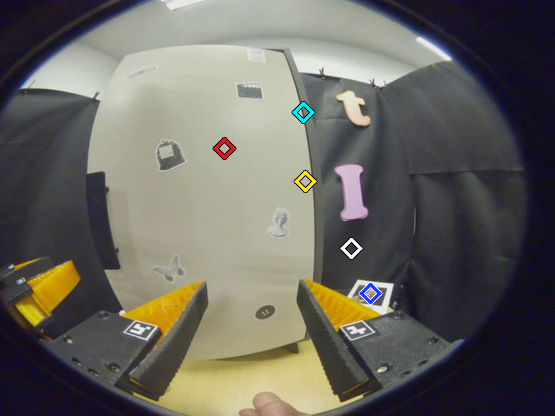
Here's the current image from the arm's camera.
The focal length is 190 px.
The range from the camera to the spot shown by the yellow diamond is 30 cm.
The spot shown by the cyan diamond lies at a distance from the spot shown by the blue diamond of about 61 cm.
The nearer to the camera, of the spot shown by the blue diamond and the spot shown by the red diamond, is the spot shown by the red diamond.
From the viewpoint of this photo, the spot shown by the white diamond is 73 cm away.
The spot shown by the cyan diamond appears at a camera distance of 29 cm.
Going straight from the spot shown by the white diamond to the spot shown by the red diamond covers 69 cm.
